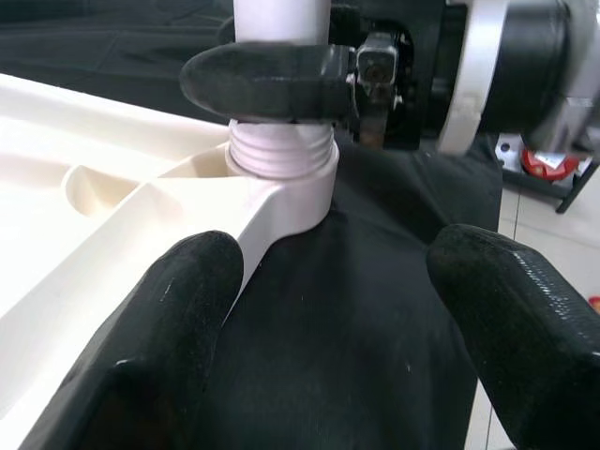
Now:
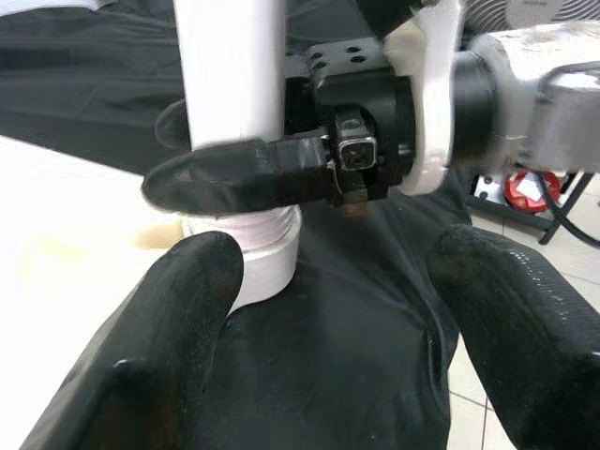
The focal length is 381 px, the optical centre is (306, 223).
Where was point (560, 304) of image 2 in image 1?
on the gripper
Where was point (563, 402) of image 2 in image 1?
on the gripper
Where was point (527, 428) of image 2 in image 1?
on the gripper
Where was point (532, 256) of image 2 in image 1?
on the gripper
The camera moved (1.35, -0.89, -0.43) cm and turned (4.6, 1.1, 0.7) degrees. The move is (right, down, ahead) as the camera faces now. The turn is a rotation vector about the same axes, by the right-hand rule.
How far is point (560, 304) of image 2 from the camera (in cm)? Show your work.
In image 1: it moves with the camera, so can't triangulate
Depth by eye ≈ 6.2 cm
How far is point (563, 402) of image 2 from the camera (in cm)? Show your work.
In image 1: it moves with the camera, so can't triangulate
Depth by eye ≈ 5.8 cm
